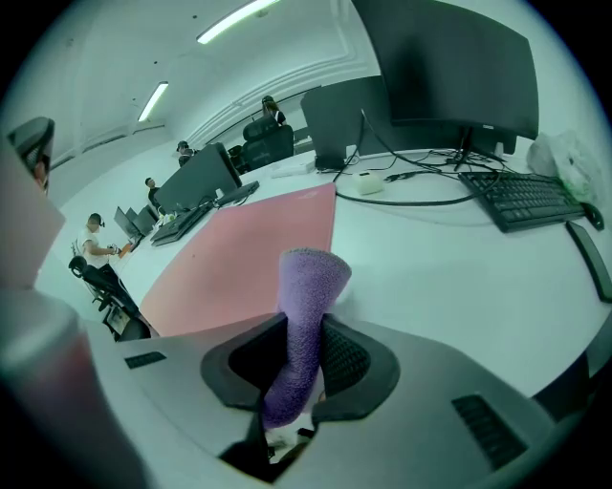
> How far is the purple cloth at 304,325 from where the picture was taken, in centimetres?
about 8.6 centimetres
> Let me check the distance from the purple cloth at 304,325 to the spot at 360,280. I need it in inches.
about 3.2 inches
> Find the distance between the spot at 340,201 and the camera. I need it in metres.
about 0.267 metres
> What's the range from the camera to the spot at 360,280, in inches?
about 5.5 inches
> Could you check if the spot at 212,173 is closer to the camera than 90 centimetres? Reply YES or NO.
YES
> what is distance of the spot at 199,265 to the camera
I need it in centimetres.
about 26.0 centimetres
